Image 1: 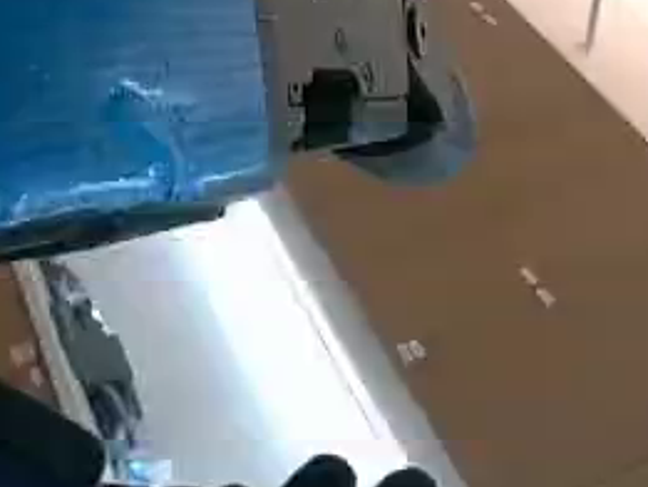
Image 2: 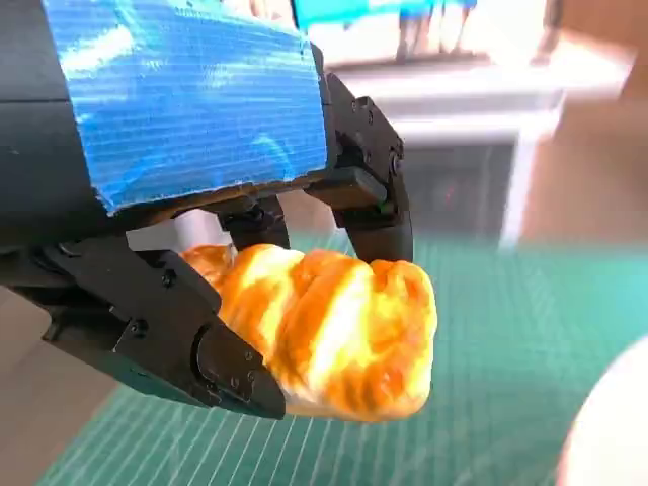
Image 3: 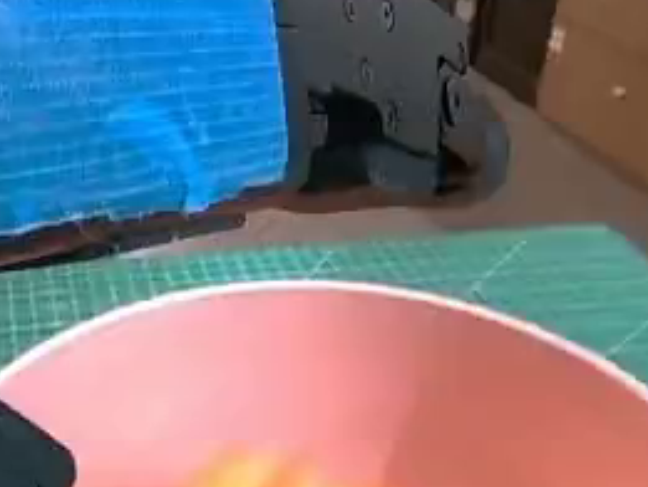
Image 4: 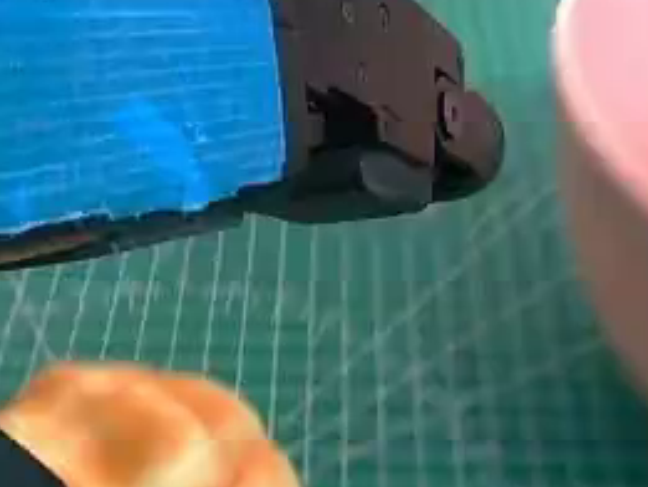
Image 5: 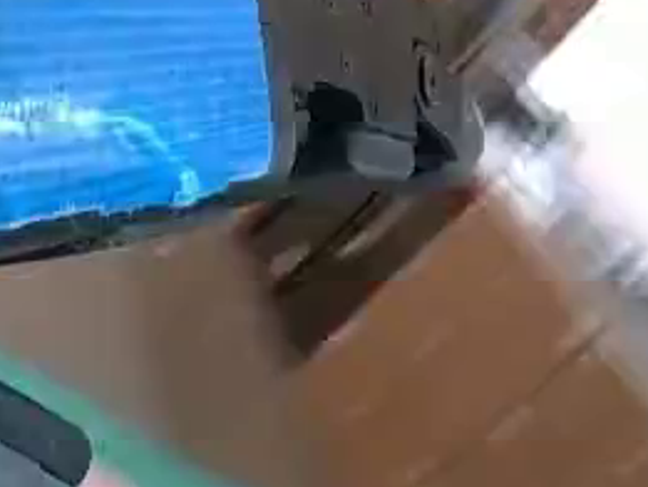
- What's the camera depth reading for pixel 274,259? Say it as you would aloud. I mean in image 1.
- eight feet
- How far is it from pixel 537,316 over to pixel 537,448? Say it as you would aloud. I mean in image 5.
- one foot
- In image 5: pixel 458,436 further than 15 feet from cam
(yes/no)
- no
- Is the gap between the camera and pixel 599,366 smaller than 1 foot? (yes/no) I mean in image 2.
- yes
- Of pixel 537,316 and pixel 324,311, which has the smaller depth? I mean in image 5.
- pixel 537,316
